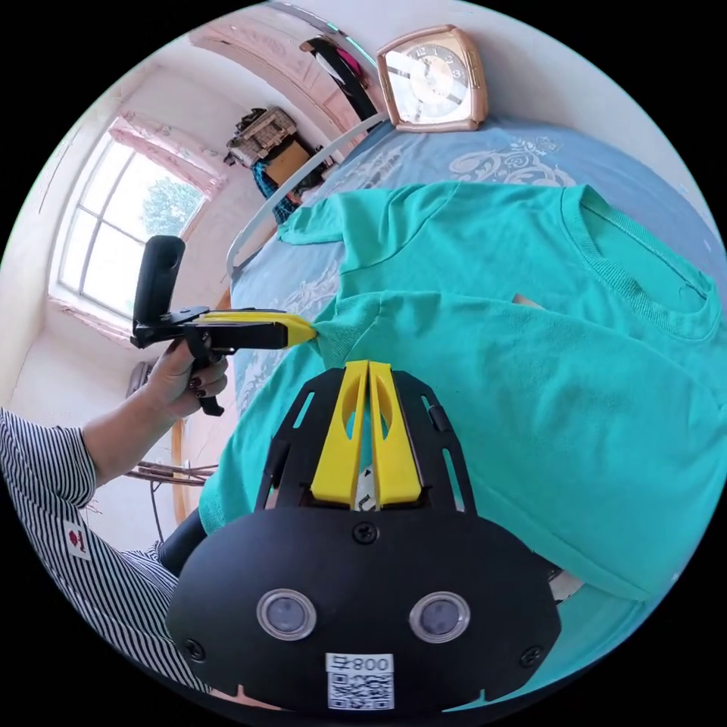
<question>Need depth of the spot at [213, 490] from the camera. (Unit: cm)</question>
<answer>approximately 42.4cm</answer>
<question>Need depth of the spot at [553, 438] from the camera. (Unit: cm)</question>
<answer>approximately 18.1cm</answer>
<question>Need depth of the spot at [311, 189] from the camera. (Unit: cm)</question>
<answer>approximately 204.7cm</answer>
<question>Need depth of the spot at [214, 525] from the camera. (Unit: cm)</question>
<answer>approximately 35.7cm</answer>
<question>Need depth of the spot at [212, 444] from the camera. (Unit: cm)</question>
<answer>approximately 248.2cm</answer>
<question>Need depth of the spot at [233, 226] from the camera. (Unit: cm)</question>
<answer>approximately 286.0cm</answer>
